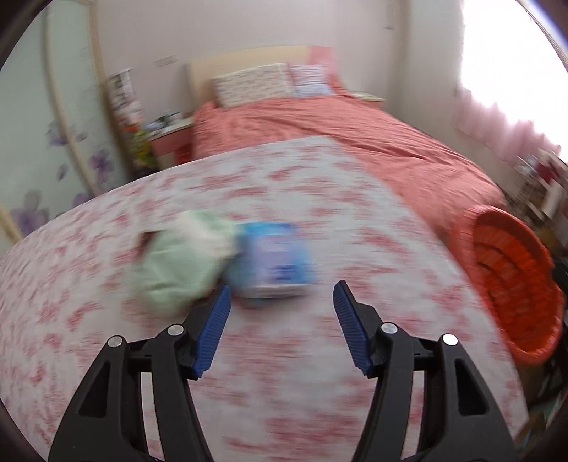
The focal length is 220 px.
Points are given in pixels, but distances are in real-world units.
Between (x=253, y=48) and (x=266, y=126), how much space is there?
1152mm

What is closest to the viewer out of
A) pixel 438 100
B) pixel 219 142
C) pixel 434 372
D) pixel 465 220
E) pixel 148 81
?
pixel 434 372

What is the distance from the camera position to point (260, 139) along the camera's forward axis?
107.9 cm

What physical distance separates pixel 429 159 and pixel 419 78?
2.125 m

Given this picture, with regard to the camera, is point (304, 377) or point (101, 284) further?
point (101, 284)

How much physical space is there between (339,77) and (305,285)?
105.42 inches

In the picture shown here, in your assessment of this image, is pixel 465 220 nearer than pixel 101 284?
No

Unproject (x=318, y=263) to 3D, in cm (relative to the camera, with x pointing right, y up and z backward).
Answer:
(3.5, -3.0, -20.7)

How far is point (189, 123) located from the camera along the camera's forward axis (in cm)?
159.5

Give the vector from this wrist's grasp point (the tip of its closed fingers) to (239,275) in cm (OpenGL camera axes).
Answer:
(-3.4, 0.0, -4.2)

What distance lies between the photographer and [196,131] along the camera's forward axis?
1355mm

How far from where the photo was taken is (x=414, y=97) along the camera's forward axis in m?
2.107

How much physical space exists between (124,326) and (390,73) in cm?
334.7

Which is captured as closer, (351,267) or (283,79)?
(351,267)

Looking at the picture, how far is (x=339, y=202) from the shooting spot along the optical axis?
269mm

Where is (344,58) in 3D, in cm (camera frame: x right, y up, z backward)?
(71.0, 199.6, -186.1)

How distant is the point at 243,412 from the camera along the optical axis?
11.6 centimetres

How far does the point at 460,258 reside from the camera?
0.199 meters

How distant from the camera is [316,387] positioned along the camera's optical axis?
5.07 inches

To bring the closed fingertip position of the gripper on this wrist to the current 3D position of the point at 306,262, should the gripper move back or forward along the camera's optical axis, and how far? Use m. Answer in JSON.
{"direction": "forward", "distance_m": 0.058}

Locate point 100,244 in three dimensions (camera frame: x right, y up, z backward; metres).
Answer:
(-0.276, -0.019, -0.247)

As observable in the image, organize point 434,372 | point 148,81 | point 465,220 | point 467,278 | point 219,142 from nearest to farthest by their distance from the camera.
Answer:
point 434,372 < point 467,278 < point 465,220 < point 219,142 < point 148,81

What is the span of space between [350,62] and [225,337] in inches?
111.93

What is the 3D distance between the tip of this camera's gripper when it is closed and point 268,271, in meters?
0.046

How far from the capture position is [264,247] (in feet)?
0.627

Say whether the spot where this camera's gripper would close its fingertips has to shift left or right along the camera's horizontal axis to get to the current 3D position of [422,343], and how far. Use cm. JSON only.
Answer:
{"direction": "right", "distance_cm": 5.6}

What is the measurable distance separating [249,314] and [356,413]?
0.120 m
